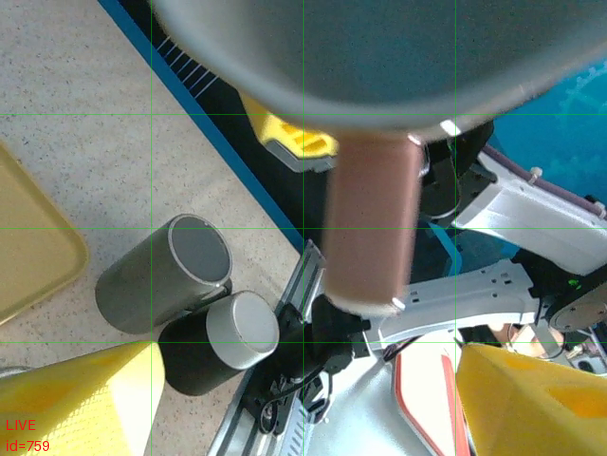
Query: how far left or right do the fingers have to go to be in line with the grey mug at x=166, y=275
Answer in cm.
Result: Left by 12.3 cm
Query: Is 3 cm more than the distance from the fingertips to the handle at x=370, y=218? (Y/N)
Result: N
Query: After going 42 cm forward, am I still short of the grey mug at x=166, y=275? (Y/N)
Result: N
